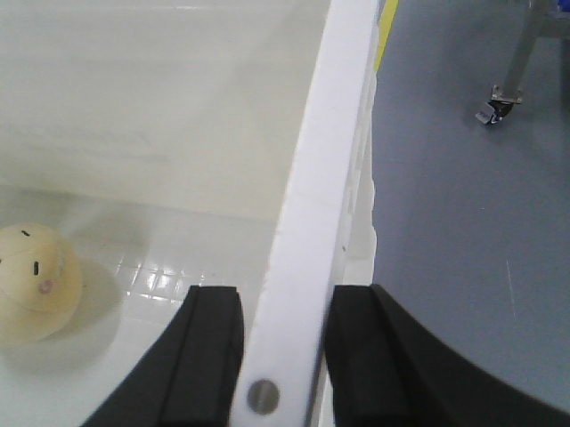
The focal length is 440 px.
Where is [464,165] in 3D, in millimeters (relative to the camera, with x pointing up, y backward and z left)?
(107, -1373, -559)

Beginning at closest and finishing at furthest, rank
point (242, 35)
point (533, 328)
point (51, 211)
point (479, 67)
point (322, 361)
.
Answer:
point (322, 361) < point (242, 35) < point (51, 211) < point (533, 328) < point (479, 67)

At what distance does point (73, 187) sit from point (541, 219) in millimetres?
1236

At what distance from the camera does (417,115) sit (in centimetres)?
152.4

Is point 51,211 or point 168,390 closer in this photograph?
point 168,390

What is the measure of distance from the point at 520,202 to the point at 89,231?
123.1 centimetres

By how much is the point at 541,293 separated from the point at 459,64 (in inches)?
36.34

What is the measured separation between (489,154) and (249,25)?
137.6cm

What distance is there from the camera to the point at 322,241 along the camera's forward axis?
0.339 ft

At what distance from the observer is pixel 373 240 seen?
29.3 cm

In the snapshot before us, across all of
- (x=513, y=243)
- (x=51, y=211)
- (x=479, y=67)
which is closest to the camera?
(x=51, y=211)

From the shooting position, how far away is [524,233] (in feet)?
3.98

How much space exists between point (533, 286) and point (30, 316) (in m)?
1.10

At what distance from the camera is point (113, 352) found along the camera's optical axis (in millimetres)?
322

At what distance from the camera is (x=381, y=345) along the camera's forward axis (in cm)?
8.9

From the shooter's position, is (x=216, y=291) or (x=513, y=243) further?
(x=513, y=243)

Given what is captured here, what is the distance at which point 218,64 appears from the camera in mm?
199

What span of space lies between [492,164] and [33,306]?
4.443ft

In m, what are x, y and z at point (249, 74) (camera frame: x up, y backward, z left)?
(0.058, -0.201, 0.016)

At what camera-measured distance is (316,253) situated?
3.95 inches

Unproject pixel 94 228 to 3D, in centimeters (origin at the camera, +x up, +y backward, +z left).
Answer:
(-2.4, -37.8, 16.2)

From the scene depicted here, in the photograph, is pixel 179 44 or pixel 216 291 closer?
pixel 216 291

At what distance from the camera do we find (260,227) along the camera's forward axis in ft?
1.17
